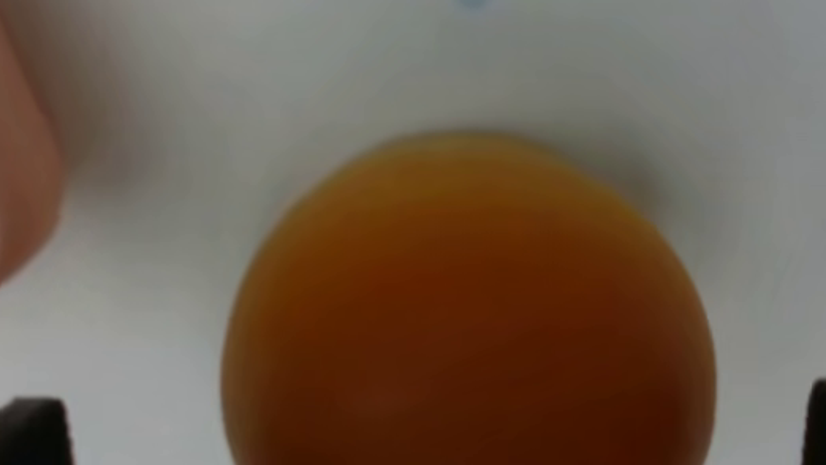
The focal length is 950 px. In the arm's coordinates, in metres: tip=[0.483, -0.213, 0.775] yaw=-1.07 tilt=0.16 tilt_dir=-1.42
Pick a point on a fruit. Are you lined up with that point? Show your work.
Fruit: at (472, 348)
Where the gripper would land: (443, 441)
Error right in the picture ≈ 0.004 m
Error up in the picture ≈ 0.010 m
Picture right, in the arm's axes = (cos(yaw), sin(yaw)) = (cos(-1.07), sin(-1.07)) = (0.480, -0.877)
Picture up, in the arm's axes = (-sin(yaw), cos(yaw)) = (0.877, 0.480)
Move = error right × picture right + error up × picture up = 0.004 × (0.480, -0.877) + 0.010 × (0.877, 0.480) = (0.011, 0.001) m
Goal = tip + move = (0.483, -0.213) + (0.011, 0.001) = (0.494, -0.212) m
Length of the move = √(0.011² + 0.001²) = 0.011 m
Lined up (within 0.02 m)? 0.011 < 0.02, so yes
